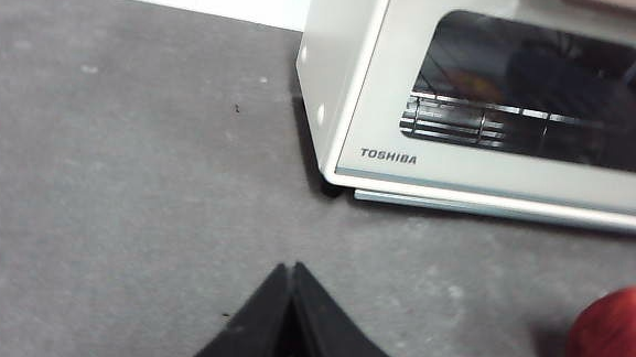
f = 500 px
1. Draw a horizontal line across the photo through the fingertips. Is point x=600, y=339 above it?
No.
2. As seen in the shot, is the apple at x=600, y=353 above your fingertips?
No.
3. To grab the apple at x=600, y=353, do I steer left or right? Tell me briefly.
The apple at x=600, y=353 is positioned to the gripper's right.
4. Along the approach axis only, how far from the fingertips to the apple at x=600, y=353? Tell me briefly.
Looking down the gripper's axis, the fingertips are behind the apple at x=600, y=353 by 9.8 cm.
